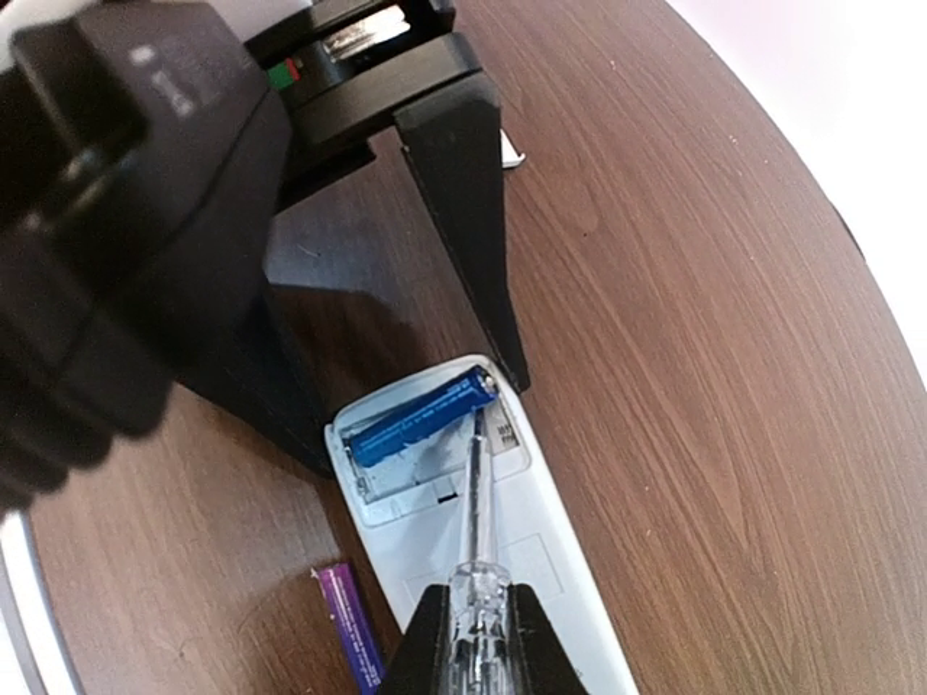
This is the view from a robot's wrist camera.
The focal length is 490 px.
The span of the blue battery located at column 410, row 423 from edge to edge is 10 mm.
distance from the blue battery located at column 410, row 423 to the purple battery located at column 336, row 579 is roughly 55 mm
